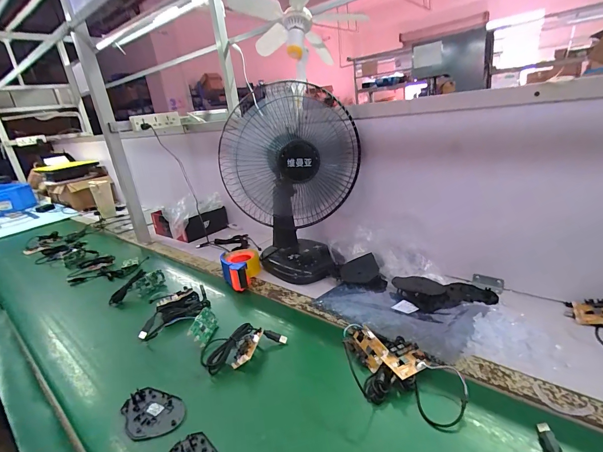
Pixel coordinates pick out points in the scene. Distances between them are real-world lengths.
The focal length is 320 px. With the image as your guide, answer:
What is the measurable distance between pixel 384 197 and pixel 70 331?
0.846 m

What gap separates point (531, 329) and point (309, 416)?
419 mm

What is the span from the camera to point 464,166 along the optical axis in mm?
680

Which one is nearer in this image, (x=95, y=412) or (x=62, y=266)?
(x=95, y=412)

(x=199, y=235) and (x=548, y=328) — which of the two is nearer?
(x=548, y=328)

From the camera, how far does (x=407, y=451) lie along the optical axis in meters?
0.391

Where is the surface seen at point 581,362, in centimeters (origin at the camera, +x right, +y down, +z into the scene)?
(43.5, 21.2, 49.4)

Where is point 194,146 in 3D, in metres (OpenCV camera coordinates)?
(-0.456, -0.339, 1.352)

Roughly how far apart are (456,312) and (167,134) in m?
1.297

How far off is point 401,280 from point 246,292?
0.374 m

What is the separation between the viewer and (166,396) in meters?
0.515

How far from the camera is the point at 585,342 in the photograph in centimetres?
53.0

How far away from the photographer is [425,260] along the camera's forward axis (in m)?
0.773

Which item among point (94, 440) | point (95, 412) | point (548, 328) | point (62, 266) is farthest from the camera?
point (62, 266)

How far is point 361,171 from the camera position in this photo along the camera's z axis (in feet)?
2.751

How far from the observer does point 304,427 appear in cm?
44.0

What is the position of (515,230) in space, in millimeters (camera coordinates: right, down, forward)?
(453, 9, 674)

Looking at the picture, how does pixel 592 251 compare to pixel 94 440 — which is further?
pixel 592 251

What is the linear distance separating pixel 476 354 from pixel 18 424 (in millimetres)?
727

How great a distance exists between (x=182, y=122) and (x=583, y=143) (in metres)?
1.268

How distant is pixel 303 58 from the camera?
998mm

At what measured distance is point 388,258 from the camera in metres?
0.753

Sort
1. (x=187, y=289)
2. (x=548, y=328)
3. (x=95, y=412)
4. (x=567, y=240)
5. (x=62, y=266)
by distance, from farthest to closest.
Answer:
(x=62, y=266) > (x=187, y=289) > (x=567, y=240) > (x=548, y=328) > (x=95, y=412)
